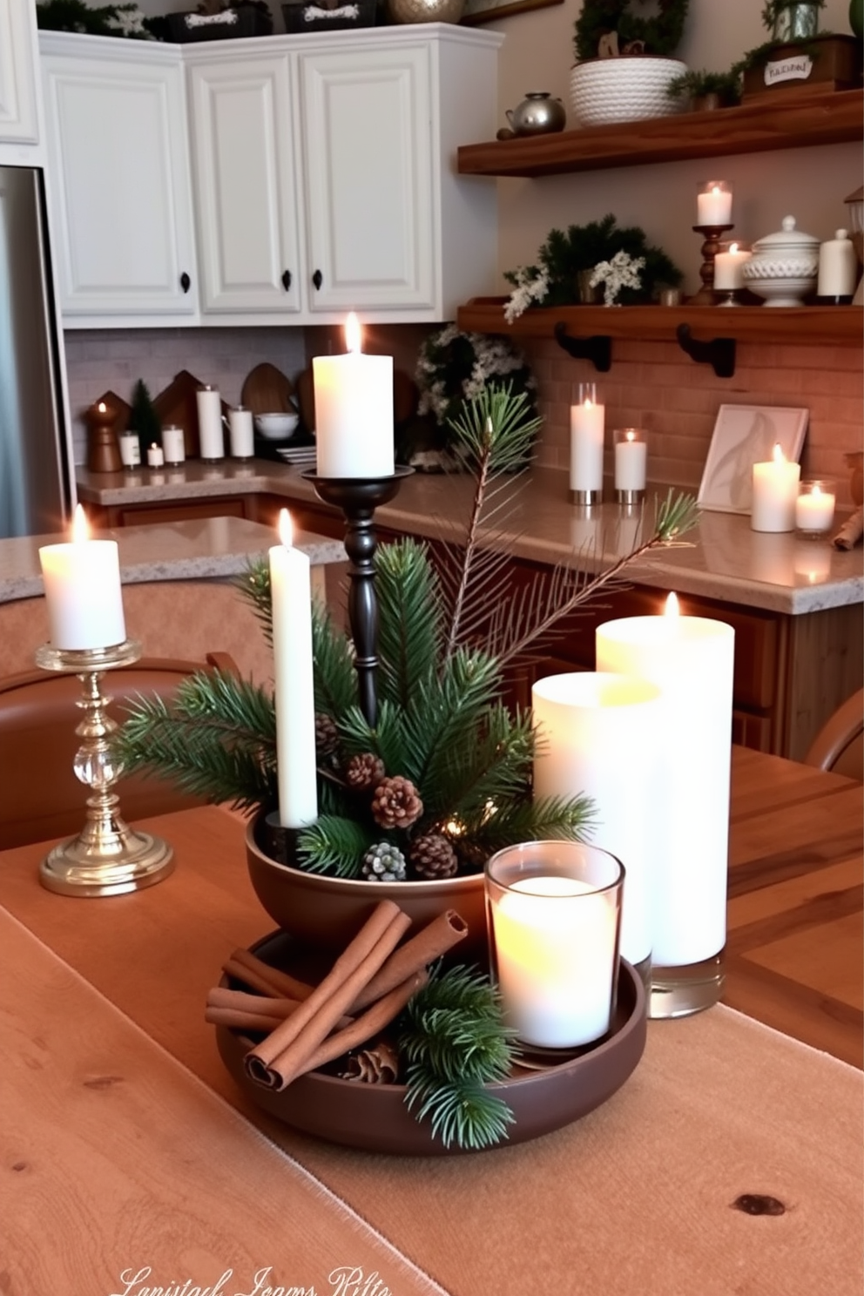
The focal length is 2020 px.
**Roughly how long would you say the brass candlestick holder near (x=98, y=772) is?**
Roughly 0.22 m.

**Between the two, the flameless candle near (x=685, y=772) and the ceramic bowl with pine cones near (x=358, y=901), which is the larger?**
The flameless candle.

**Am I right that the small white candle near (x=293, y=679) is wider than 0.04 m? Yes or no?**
No.

